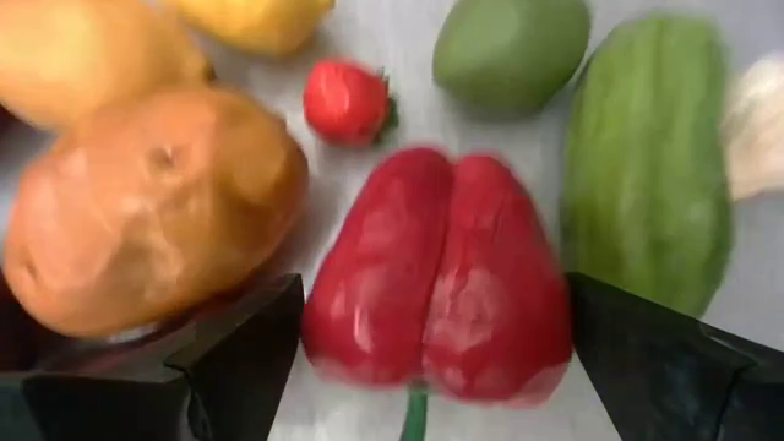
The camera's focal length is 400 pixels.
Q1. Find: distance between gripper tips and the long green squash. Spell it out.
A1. Seven centimetres.

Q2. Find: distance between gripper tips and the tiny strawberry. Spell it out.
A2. Seven centimetres.

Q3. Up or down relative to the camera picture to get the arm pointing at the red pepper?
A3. Up.

